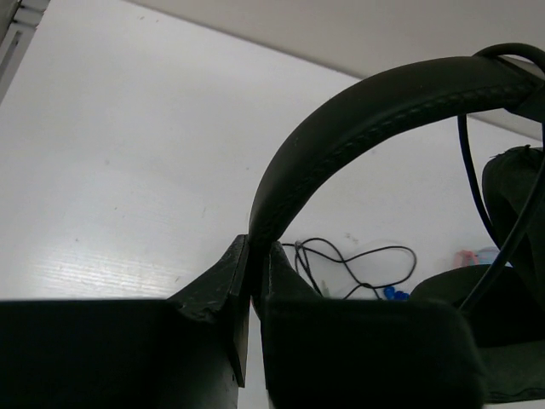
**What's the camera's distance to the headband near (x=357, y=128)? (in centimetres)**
9.8

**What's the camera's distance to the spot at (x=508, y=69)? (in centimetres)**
9.9

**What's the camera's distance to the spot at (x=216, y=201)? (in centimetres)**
50.4

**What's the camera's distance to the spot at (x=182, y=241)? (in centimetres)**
47.6

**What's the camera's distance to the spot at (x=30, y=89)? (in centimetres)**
47.4

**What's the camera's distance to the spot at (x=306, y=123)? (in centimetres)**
11.7

